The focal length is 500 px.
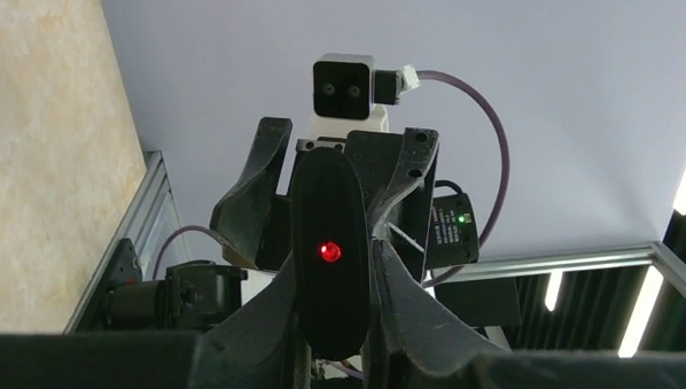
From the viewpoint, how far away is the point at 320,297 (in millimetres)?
98

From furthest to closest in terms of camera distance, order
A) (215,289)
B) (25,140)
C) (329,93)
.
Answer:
(215,289) > (25,140) > (329,93)

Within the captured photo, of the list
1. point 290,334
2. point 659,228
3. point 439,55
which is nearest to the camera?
point 290,334

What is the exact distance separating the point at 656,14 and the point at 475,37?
0.280 metres

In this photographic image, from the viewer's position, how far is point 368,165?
31.2 cm

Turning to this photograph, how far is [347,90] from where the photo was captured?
0.345 meters

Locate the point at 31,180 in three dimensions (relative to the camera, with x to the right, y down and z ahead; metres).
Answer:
(-0.279, -0.012, 0.441)

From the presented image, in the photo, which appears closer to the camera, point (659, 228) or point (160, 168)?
point (160, 168)

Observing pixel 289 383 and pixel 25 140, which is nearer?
pixel 289 383

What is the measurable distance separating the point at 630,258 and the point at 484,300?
0.303 m

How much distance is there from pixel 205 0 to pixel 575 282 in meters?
3.708

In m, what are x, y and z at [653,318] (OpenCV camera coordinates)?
(1.807, 0.721, 2.864)

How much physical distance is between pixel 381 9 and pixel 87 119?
41.9 cm

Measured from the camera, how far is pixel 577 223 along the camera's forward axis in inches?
37.37

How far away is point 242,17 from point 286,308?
68.0cm

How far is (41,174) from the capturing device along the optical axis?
0.458 m

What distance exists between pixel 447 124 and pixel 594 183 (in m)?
0.315

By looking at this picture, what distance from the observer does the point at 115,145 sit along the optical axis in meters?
0.635

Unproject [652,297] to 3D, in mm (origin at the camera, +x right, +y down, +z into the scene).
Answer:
(1785, 596, 2839)

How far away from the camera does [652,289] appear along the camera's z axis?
283.2cm

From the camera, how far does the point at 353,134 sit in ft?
1.082

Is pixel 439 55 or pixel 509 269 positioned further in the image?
pixel 509 269

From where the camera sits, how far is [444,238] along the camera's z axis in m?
0.371
